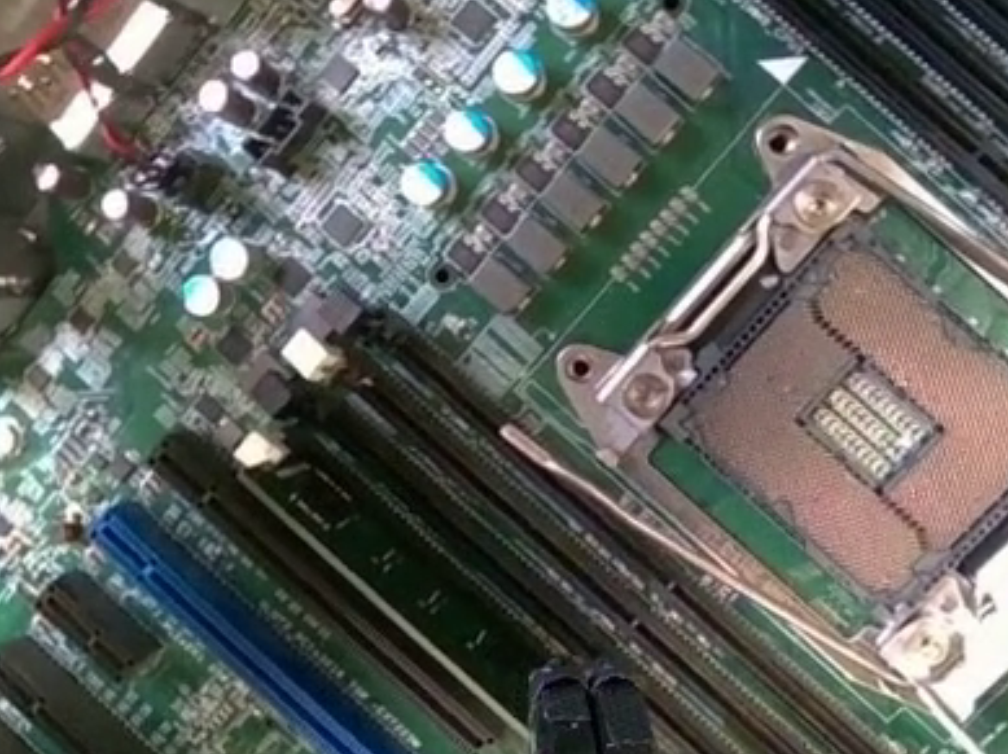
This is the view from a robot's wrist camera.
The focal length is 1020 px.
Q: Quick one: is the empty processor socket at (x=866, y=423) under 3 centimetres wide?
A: No.
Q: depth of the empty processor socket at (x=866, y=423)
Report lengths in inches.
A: 7.5
